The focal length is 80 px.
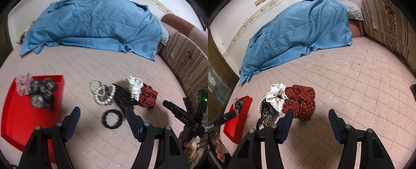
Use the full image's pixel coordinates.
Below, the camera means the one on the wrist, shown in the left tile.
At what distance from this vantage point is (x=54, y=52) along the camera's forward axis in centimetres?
33.2

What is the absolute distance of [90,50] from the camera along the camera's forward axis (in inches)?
14.78

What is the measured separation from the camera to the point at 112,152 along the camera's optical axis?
0.484 feet

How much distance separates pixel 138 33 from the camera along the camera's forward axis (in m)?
0.398

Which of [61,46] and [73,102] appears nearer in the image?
[73,102]

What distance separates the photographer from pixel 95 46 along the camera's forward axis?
1.307ft

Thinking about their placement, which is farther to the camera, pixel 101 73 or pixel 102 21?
pixel 102 21

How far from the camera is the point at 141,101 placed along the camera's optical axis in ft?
0.757

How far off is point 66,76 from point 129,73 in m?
0.250

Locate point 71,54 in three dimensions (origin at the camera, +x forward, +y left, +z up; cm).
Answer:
(33.1, 14.8, 15.0)

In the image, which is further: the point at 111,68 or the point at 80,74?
the point at 111,68

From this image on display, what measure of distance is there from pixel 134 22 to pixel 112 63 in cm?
31.3

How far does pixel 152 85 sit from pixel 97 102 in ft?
0.841

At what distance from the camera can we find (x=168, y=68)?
0.460m

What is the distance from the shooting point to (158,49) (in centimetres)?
54.6

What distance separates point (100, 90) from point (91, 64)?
0.431 ft

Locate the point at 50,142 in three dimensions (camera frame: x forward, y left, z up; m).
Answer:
(0.127, 0.128, -0.135)
